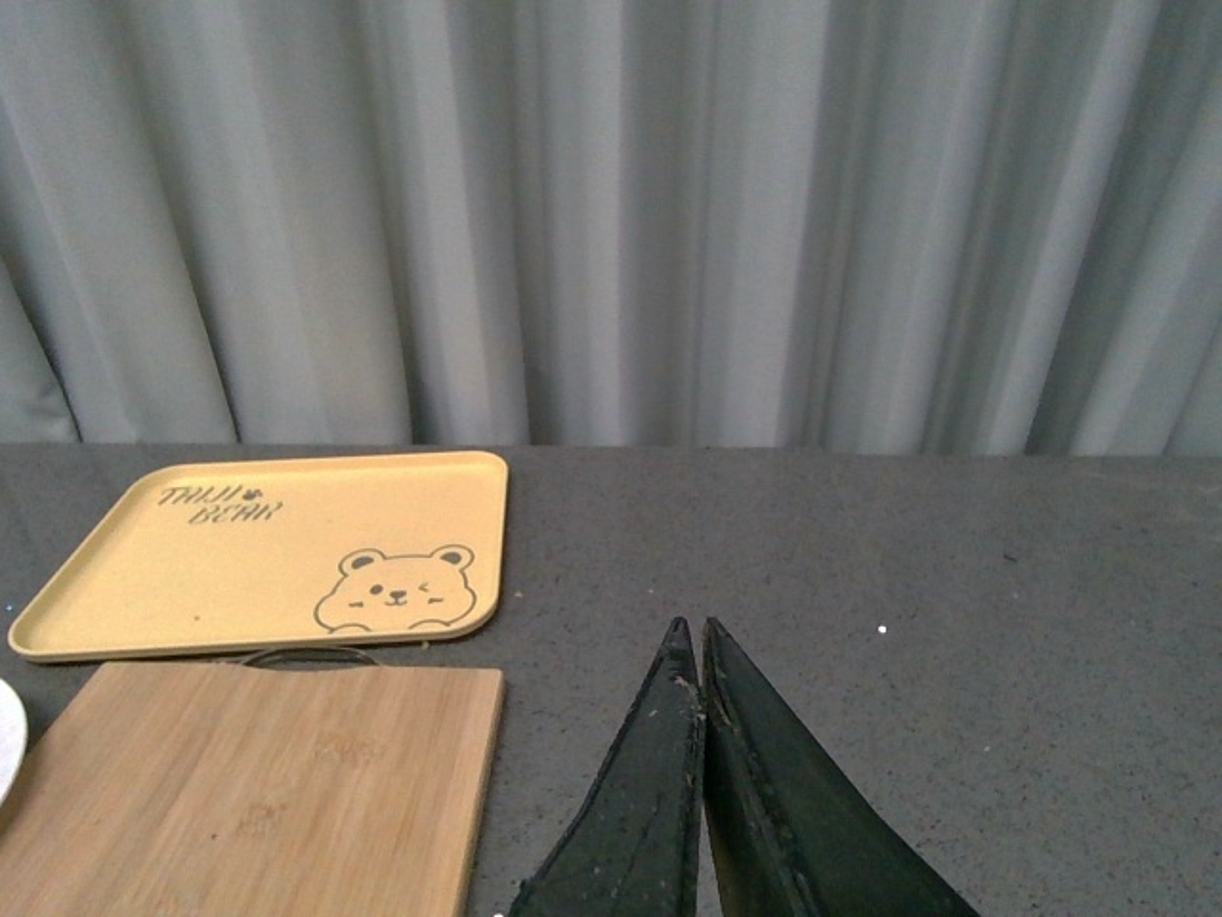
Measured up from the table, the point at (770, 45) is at 329 mm.
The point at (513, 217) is 200 mm above the table.
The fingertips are 267 mm off the table.
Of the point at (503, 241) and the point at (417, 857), the point at (417, 857) is lower.
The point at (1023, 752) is 0 mm above the table.
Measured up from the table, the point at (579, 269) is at 157 mm.
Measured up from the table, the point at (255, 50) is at 329 mm.
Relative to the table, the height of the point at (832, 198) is 218 mm.
